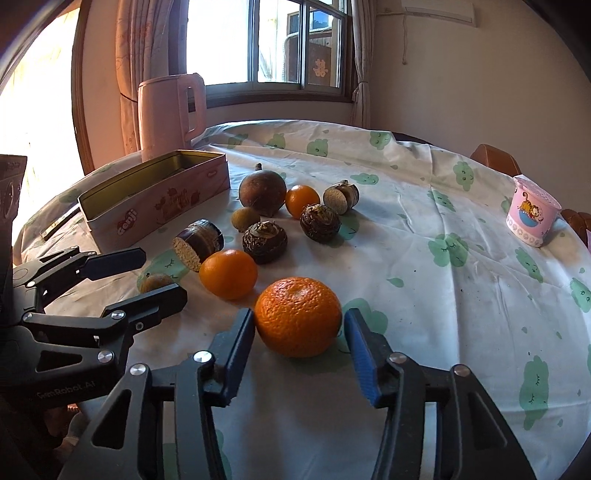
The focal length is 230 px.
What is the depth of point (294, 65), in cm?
139.5
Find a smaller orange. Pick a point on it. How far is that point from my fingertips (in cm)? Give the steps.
Where the fingertips would meet: pixel (299, 316), depth ~ 12.9 cm
Smaller orange: pixel (300, 195), depth ~ 21.6 cm
Ahead = object depth - fingertip depth = 21.6 - 12.9 = 8.7 cm
Right of the fingertips ~ 0.1 cm
Down from the fingertips ~ -9.3 cm
Distance = sqrt(ahead**2 + right**2 + down**2) = sqrt(8.7**2 + 0.1**2 + (-9.3)**2) = 12.7 cm
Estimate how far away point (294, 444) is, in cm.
8.0
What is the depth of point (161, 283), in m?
0.132
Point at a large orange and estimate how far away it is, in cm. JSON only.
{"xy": [298, 315], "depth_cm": 10.1}
